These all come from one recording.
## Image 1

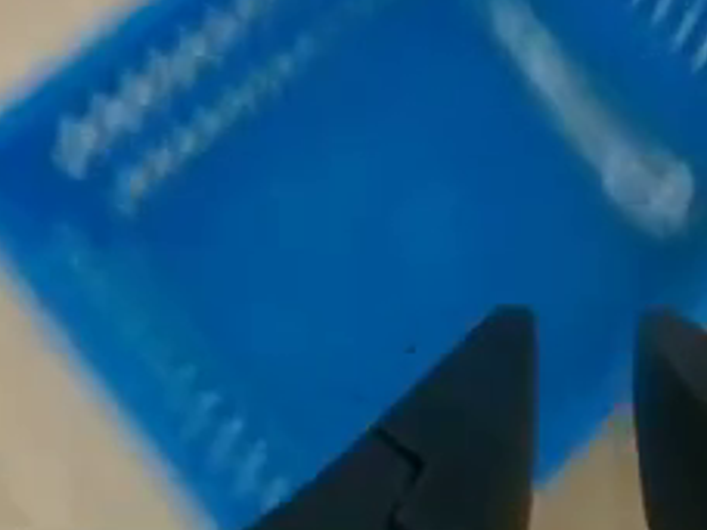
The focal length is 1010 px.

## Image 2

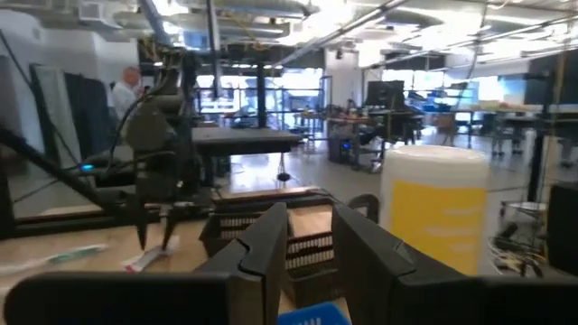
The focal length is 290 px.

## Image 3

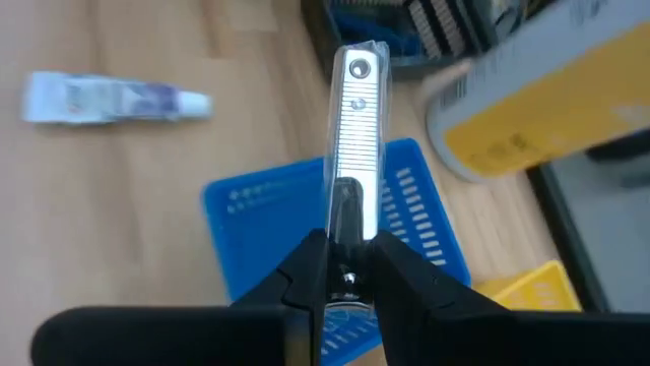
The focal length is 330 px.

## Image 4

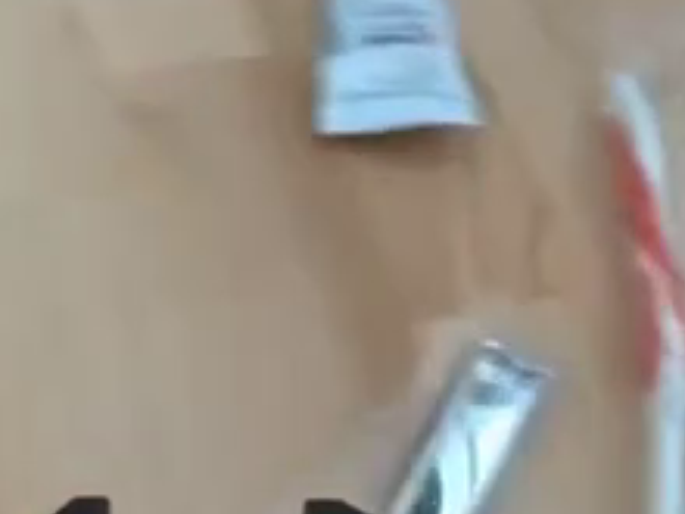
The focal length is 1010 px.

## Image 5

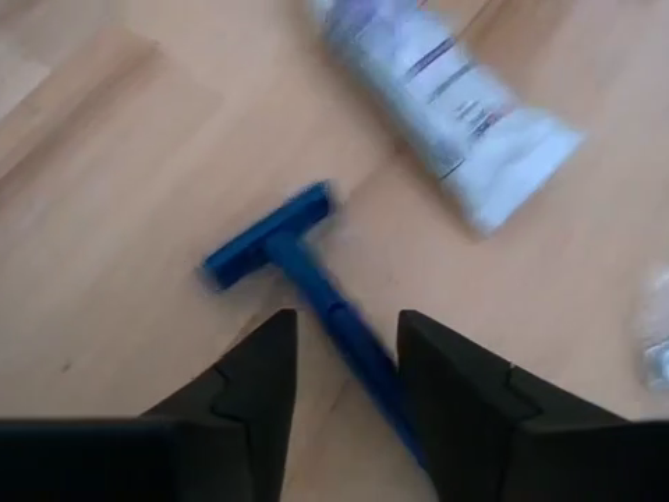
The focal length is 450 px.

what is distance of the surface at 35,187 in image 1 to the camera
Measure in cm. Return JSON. {"answer_cm": 20.3}
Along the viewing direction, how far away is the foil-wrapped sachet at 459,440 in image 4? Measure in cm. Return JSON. {"answer_cm": 21.3}
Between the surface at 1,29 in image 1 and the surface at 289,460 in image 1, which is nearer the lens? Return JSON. {"answer": "surface at 289,460 in image 1"}
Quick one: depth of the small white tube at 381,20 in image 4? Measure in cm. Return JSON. {"answer_cm": 25.2}
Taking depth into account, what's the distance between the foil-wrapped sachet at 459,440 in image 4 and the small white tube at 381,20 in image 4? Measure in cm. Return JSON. {"answer_cm": 10.2}
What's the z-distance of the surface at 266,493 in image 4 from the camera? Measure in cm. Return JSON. {"answer_cm": 19.5}
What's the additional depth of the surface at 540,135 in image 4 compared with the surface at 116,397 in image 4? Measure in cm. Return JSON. {"answer_cm": 6.9}
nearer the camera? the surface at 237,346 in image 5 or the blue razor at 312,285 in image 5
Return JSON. {"answer": "surface at 237,346 in image 5"}
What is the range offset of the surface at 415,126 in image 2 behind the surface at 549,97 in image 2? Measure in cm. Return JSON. {"answer_cm": 247.3}
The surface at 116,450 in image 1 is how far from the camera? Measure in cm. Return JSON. {"answer_cm": 23.4}
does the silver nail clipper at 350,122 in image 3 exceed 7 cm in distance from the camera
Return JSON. {"answer": true}
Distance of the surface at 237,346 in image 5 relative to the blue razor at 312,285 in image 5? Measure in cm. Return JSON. {"answer_cm": 3.6}
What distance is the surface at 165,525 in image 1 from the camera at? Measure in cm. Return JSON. {"answer_cm": 23.0}
